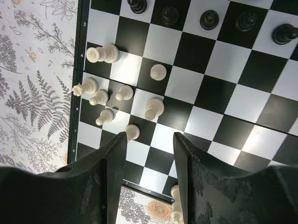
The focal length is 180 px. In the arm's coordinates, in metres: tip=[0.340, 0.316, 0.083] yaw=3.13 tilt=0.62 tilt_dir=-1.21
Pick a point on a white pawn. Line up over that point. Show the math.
White pawn: at (132, 132)
Spot straight below the gripper: (161, 117)
Offset right in the picture ≈ -0.032 m
Offset up in the picture ≈ -0.017 m
Picture right, in the arm's axes = (cos(yaw), sin(yaw)) = (cos(3.13), sin(3.13)) = (-1.000, 0.012)
Picture up, in the arm's axes = (-sin(yaw), cos(yaw)) = (-0.012, -1.000)
Move = offset right * picture right + offset up * picture up = -0.032 * (-1.000, 0.012) + (-0.017) * (-0.012, -1.000) = (0.032, 0.017) m
New position = tip + move = (0.340, 0.316) + (0.032, 0.017) = (0.372, 0.333) m
Distance to move = sqrt(0.032^2 + 0.017^2) = 0.036 m
Lined up before the move (within 0.02 m)? 0.036 >= 0.02, so no
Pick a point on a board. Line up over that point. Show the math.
Board: at (223, 61)
Spot straight below the gripper: (161, 117)
Offset right in the picture ≈ 0.057 m
Offset up in the picture ≈ 0.059 m
Picture right, in the arm's axes = (cos(yaw), sin(yaw)) = (cos(3.13), sin(3.13)) = (-1.000, 0.012)
Picture up, in the arm's axes = (-sin(yaw), cos(yaw)) = (-0.012, -1.000)
Move = offset right * picture right + offset up * picture up = 0.057 * (-1.000, 0.012) + 0.059 * (-0.012, -1.000) = (-0.058, -0.058) m
New position = tip + move = (0.340, 0.316) + (-0.058, -0.058) = (0.282, 0.258) m
Distance to move = sqrt((-0.058)^2 + (-0.058)^2) = 0.082 m
Lined up before the move (within 0.02 m)? 0.082 >= 0.02, so no
